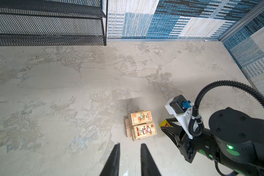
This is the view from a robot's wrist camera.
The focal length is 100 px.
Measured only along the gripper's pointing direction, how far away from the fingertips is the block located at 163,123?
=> Approx. 189 millimeters.
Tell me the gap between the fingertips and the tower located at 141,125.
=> Close to 195 millimeters.
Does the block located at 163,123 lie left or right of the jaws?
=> The block located at 163,123? right.
